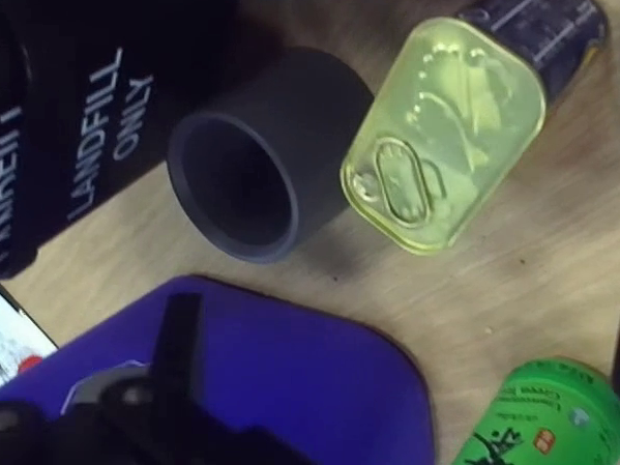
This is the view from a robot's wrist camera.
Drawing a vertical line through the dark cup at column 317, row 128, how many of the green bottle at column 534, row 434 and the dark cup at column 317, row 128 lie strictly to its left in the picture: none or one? None
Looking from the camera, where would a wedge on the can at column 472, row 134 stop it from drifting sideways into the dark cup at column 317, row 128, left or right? Left
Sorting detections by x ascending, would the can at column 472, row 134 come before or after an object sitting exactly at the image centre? After
